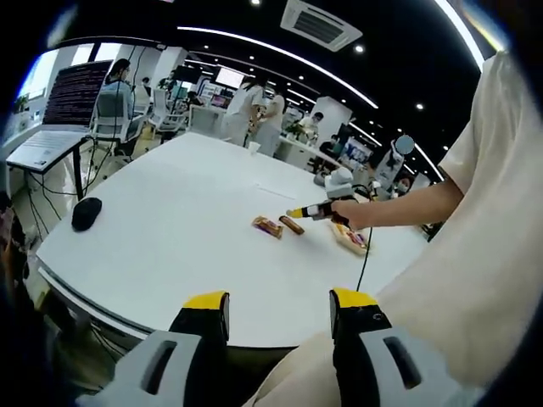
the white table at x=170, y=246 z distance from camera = 30.4 centimeters
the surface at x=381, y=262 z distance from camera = 60.2 centimeters
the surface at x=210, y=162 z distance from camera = 73.5 centimeters
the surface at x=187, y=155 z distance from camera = 70.4 centimeters
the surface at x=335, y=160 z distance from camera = 367.2 centimeters
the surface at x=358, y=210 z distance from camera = 41.4 centimeters
